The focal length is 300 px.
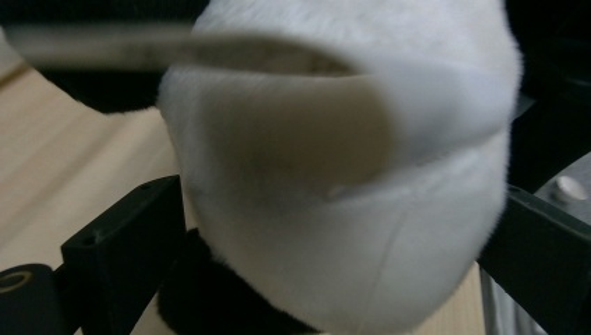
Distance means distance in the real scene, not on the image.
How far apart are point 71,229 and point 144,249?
12.3cm

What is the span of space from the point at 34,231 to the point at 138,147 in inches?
2.80

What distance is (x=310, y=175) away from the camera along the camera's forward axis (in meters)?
0.065

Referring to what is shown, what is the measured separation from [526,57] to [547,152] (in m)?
0.133

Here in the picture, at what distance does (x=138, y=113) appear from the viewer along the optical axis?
0.704ft

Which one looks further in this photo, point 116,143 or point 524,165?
point 524,165

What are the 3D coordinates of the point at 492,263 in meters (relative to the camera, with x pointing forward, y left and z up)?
(0.082, -0.054, -0.026)

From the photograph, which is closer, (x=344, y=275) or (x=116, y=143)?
(x=344, y=275)

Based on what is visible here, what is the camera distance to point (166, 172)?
19.3 centimetres

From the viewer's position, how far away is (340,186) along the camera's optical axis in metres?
0.064

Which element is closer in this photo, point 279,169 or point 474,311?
point 279,169

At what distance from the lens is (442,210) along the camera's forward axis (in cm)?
6.4

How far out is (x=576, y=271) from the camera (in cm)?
6.2

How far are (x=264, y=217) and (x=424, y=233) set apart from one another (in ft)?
0.116

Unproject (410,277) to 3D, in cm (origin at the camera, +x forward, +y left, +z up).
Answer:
(6.6, -2.5, -2.4)

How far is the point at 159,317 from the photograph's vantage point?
0.454 feet

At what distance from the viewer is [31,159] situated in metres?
0.178

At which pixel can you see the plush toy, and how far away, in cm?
(335, 210), 6.5 cm
